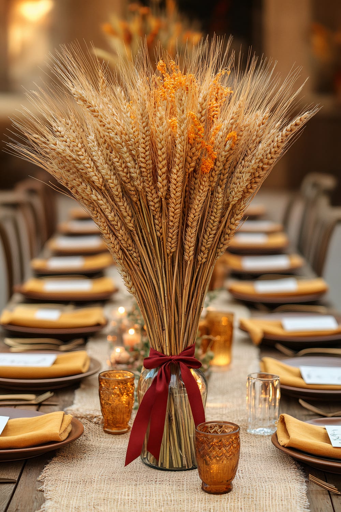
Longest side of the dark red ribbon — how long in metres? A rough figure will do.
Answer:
0.2 m
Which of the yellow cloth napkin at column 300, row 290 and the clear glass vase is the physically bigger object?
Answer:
the yellow cloth napkin
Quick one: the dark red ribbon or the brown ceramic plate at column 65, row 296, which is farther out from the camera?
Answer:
the brown ceramic plate
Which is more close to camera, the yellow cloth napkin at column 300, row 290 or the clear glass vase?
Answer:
the clear glass vase
